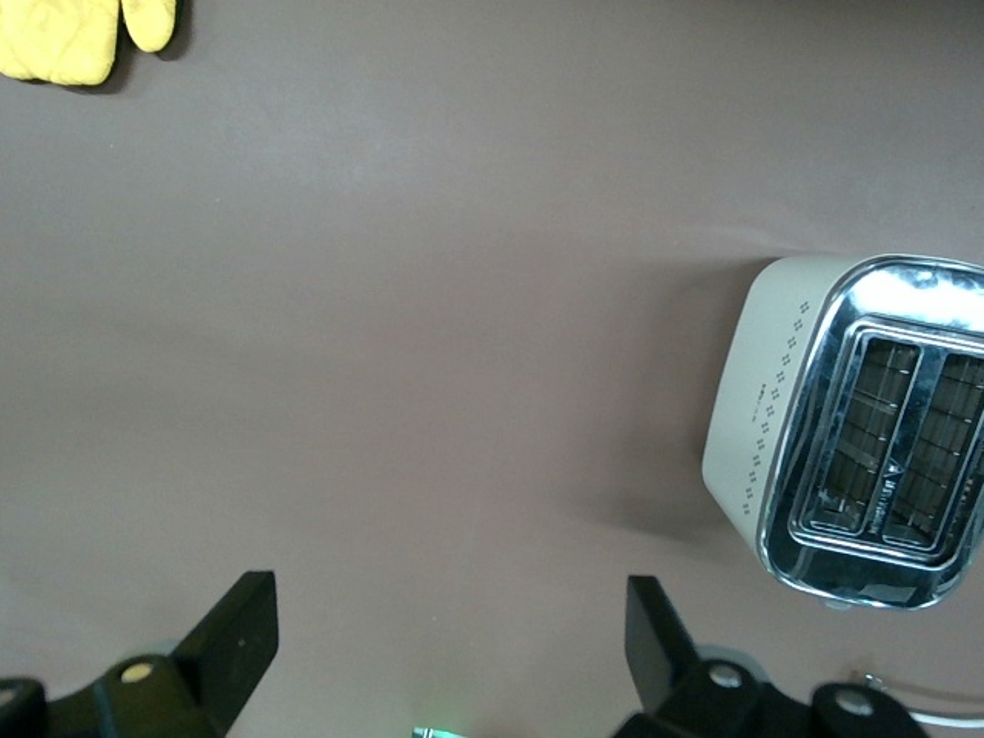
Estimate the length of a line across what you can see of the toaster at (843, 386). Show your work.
Physical size ≈ 24.8 cm
Opposite edges: (843, 257), (843, 603)
Size in the image = 603 - 257 = 346 px
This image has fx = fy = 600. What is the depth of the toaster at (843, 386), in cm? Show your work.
Distance from the camera = focal length * physical size / size in the image = 600 * 24.8 / 346 = 43.0 cm
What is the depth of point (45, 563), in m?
0.676
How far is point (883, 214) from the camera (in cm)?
54.2
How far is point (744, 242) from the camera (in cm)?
55.5
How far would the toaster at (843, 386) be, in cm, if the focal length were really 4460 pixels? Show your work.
Distance from the camera = focal length * physical size / size in the image = 4460 * 24.8 / 346 = 319.7 cm
